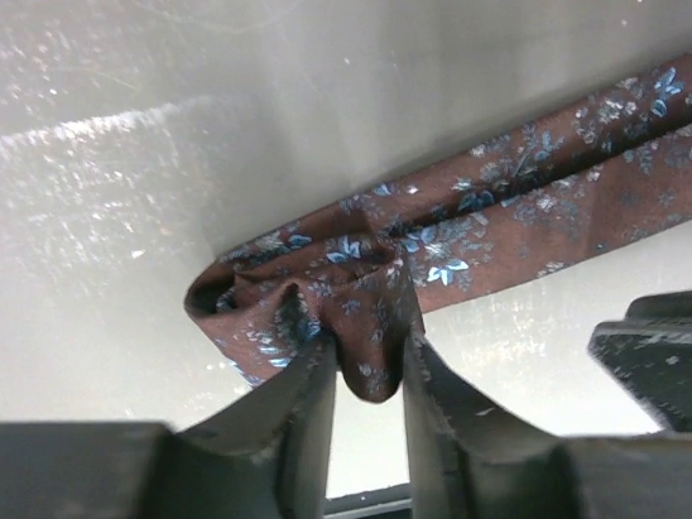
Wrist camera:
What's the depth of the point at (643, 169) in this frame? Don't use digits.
One hundred forty-four millimetres
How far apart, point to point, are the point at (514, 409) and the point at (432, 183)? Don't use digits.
One hundred seventeen millimetres
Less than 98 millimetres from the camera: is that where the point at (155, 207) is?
No
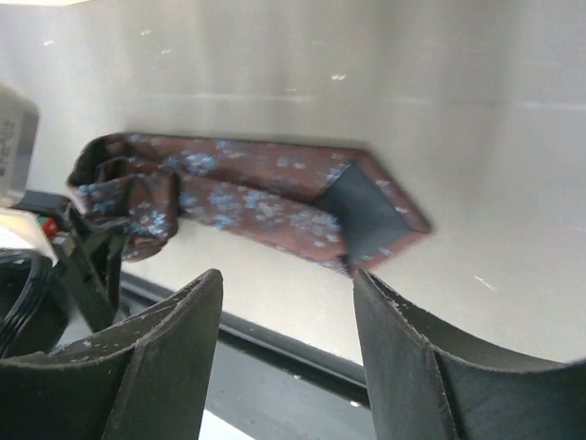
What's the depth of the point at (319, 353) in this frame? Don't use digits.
Two hundred eighty-eight millimetres
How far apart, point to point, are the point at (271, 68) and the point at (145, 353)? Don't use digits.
One hundred eighty millimetres
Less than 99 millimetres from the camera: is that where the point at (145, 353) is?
Yes
